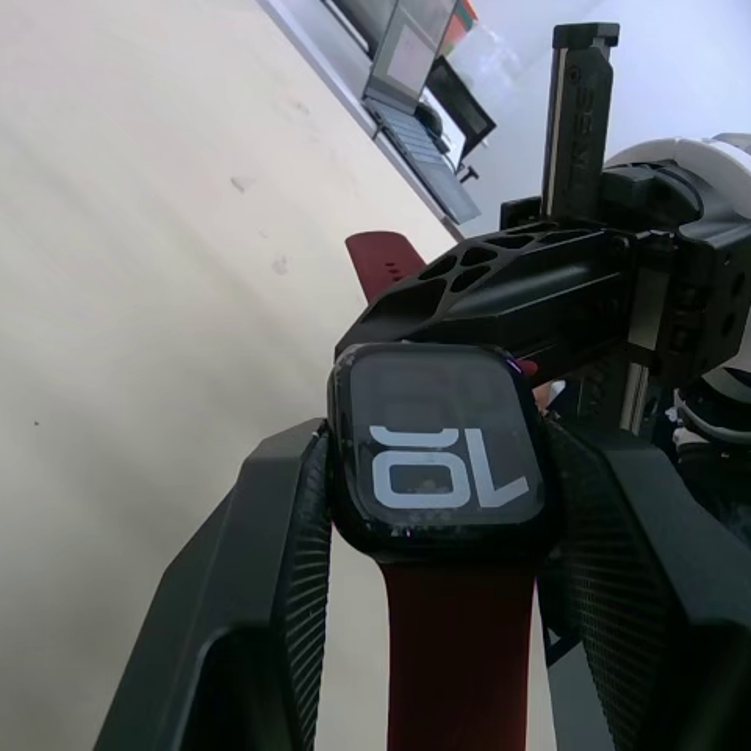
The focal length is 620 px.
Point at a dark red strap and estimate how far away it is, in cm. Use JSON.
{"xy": [460, 650], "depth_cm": 8.4}
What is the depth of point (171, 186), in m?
0.263
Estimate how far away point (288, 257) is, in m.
0.317
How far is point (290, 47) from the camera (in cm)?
55.2
